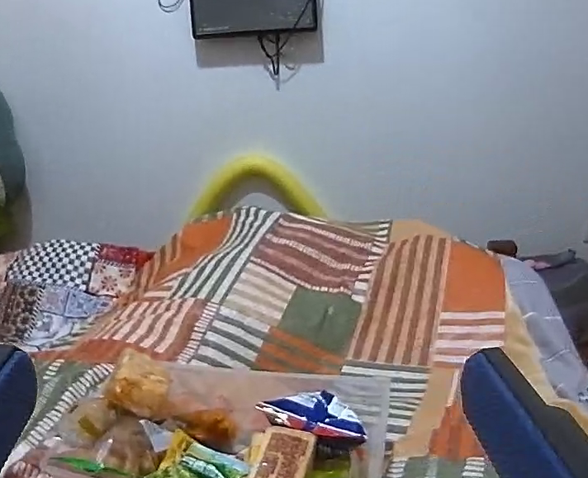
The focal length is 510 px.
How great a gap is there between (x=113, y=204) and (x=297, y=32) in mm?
909

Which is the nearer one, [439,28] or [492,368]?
[492,368]

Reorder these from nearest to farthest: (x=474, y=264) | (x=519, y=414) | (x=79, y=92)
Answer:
(x=519, y=414), (x=474, y=264), (x=79, y=92)

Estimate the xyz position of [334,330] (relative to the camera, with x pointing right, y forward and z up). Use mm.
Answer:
(60, 746, -135)

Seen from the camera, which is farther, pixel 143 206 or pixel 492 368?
pixel 143 206

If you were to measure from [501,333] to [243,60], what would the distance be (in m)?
1.240

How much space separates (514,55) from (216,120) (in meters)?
1.027

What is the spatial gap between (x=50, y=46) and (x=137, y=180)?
597 millimetres

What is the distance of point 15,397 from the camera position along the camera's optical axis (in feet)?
0.305

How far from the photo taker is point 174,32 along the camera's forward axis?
1.560 meters

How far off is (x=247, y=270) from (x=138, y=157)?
1.109 meters

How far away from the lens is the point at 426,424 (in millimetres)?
529

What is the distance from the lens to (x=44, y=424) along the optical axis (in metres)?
0.454

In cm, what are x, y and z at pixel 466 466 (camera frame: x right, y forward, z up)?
(14.8, 38.4, -19.1)

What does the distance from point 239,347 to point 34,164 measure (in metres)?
1.481

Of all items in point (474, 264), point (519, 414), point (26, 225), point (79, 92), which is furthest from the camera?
point (26, 225)

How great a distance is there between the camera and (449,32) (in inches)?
58.94

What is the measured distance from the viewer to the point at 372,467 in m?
0.334

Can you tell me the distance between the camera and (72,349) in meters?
0.702

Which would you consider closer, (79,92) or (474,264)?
(474,264)

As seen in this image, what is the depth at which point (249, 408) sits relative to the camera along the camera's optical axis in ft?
1.514

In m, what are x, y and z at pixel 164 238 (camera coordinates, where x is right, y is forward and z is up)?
(-0.475, 1.844, 0.001)

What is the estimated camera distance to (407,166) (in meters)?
1.681
